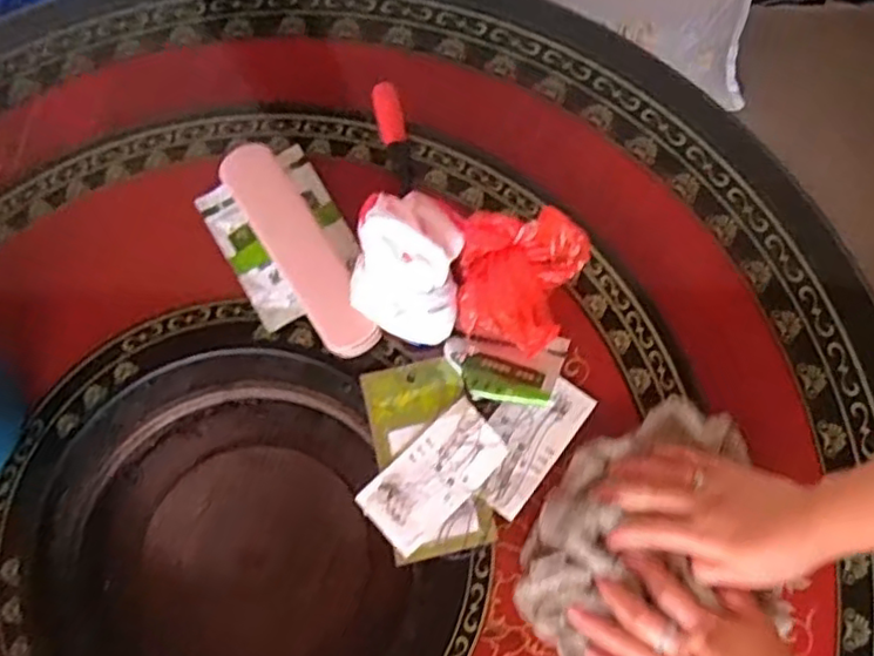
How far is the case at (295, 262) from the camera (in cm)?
59.6
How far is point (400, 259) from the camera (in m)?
0.513
